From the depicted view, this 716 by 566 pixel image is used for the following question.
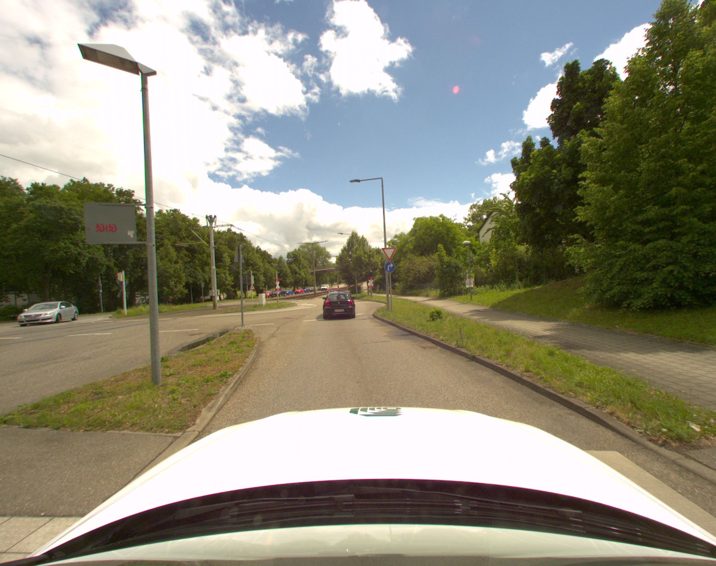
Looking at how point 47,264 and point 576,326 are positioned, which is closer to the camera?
point 576,326

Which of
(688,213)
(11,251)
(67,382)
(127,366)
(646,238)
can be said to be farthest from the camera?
(11,251)

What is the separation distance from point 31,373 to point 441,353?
340 inches

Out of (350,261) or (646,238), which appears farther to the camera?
(350,261)

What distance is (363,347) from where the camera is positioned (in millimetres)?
8433

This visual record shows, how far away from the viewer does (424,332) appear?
976cm

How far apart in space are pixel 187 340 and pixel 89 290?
3976 centimetres

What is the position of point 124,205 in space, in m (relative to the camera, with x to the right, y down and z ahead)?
(-3.41, -1.12, 4.80)

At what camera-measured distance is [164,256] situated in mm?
42185

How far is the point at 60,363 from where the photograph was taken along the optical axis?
7.72m

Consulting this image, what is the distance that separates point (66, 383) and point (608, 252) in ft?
46.1

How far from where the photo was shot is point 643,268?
8.40 m

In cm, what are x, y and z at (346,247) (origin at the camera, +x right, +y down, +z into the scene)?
(-163, -534, 4811)

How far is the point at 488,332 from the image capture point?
27.4 ft

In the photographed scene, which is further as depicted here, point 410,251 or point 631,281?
point 410,251

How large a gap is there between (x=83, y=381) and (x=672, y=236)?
14.6 meters

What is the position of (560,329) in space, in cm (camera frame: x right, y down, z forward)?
(572, 129, 860)

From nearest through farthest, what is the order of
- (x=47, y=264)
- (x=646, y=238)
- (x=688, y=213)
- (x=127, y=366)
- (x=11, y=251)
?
(x=127, y=366) → (x=688, y=213) → (x=646, y=238) → (x=11, y=251) → (x=47, y=264)

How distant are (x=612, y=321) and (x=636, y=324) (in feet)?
3.28

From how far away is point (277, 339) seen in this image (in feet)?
33.7

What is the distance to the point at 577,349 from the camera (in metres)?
6.24

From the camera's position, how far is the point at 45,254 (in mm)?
31038

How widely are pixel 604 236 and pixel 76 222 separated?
42.4 meters
